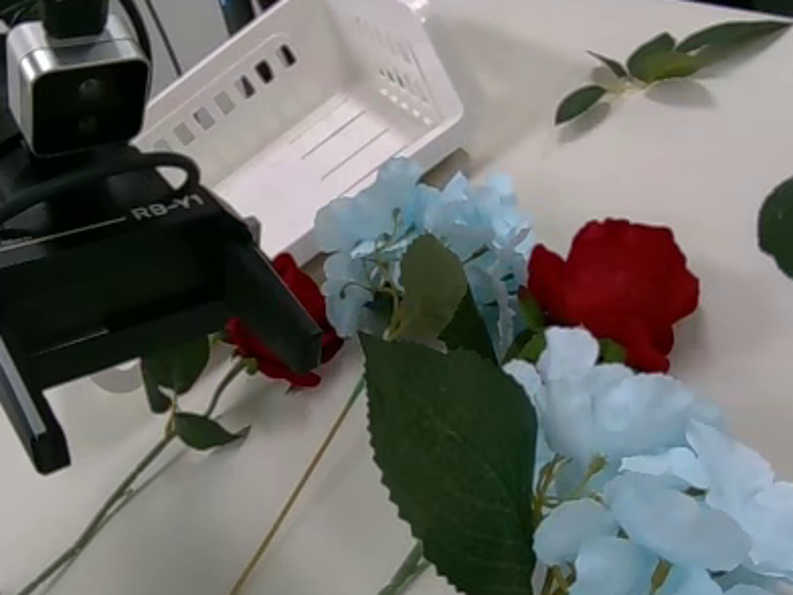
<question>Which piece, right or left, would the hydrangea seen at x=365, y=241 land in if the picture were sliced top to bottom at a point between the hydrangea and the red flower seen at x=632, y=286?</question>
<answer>left</answer>
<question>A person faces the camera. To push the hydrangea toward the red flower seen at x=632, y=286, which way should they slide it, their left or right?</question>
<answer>left</answer>
